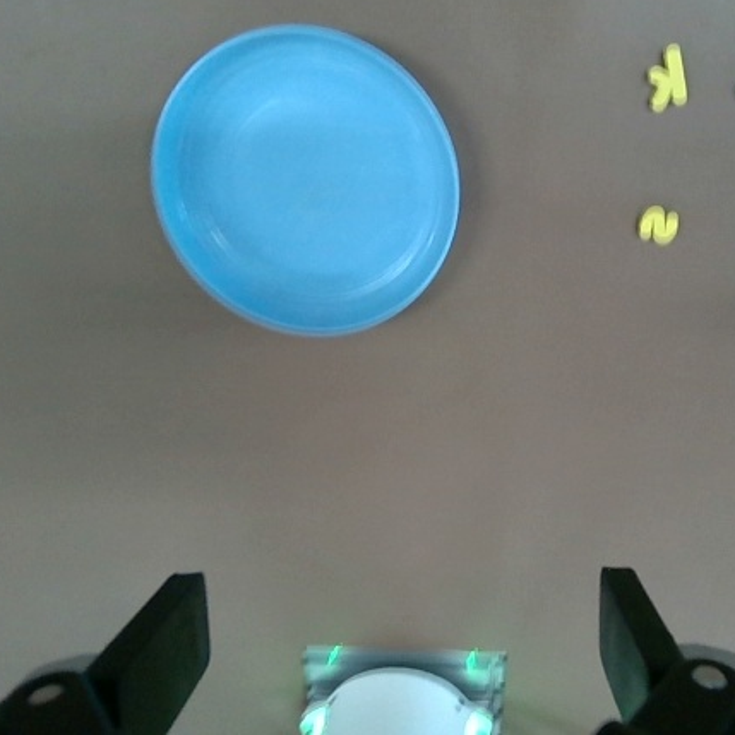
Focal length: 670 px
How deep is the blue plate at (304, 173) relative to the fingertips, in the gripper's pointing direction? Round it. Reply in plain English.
Depth-wise, along the approach, the blue plate at (304, 173) lies in front of the fingers by 0.29 m.
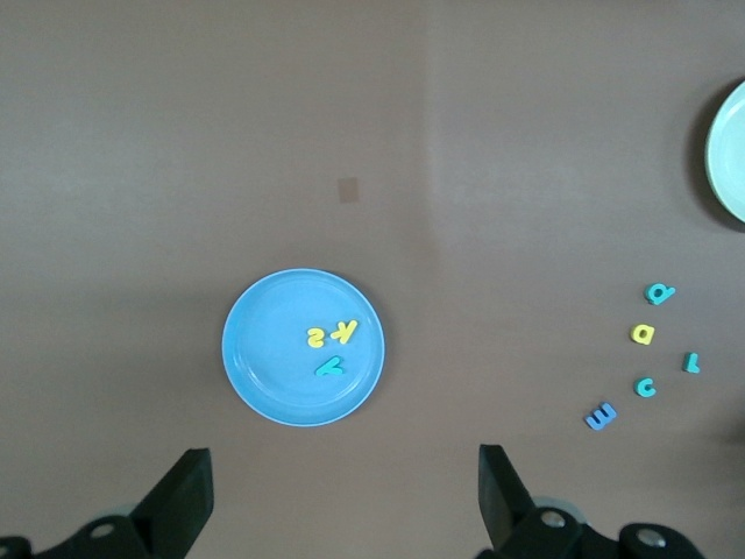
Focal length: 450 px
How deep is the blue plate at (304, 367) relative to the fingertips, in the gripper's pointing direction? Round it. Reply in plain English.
Depth-wise, along the approach, the blue plate at (304, 367) lies in front of the fingers by 0.40 m.
